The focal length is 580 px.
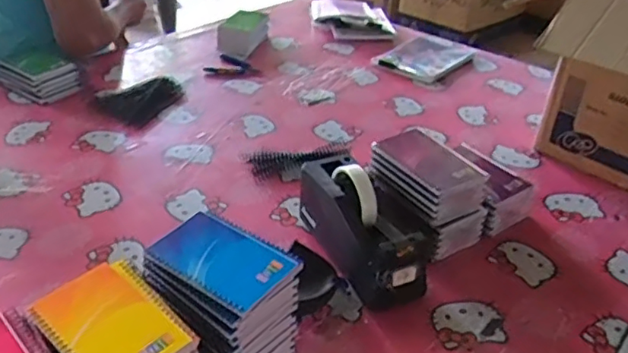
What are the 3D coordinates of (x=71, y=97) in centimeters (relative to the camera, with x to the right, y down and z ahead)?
(-46.0, -15.0, 108.3)

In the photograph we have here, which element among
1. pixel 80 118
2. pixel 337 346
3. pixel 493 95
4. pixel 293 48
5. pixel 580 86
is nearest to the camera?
pixel 337 346

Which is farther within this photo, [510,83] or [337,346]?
[510,83]

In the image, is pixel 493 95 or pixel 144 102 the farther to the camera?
pixel 493 95

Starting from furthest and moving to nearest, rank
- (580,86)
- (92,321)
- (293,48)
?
(293,48) → (580,86) → (92,321)

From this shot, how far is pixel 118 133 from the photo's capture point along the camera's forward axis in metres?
0.988

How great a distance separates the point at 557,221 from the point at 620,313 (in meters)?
0.174

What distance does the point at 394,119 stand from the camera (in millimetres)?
1087

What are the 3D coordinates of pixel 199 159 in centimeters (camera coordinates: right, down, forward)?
(-18.6, -2.8, 93.6)

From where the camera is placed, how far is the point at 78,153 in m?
0.930

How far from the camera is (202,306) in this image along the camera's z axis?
1.743 feet

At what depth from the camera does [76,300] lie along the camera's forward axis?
510 millimetres

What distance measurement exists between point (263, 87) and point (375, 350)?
670 millimetres

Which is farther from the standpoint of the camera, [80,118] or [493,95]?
[493,95]

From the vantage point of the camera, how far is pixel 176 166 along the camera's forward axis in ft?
3.012

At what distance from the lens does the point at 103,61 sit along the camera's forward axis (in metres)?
1.237

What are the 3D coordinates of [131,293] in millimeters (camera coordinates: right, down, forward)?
(-165, 105, 518)

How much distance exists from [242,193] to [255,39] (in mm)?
588

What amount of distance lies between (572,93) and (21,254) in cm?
82.6

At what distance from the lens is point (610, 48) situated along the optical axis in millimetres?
915

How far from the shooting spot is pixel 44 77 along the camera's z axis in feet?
3.466

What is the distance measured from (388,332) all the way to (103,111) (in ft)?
2.236

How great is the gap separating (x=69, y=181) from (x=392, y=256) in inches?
20.19
